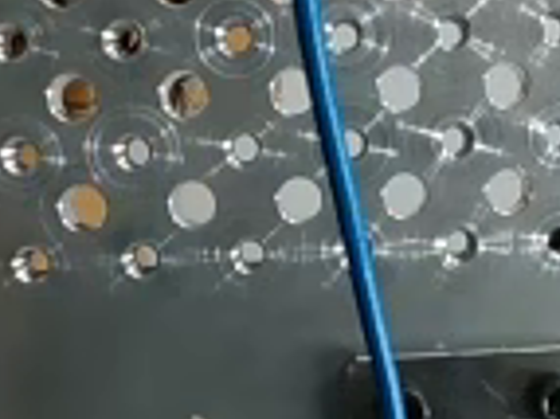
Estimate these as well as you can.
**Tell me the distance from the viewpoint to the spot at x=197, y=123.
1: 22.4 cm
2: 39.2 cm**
1

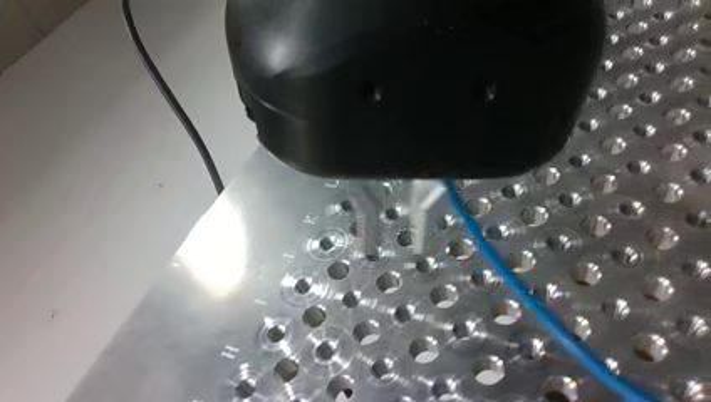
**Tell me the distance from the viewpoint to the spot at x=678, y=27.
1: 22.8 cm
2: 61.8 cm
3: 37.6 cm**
1

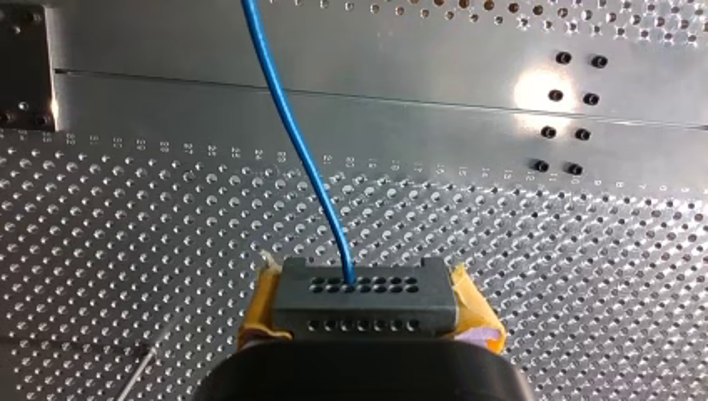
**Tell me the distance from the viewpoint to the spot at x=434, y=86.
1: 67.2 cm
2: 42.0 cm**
2

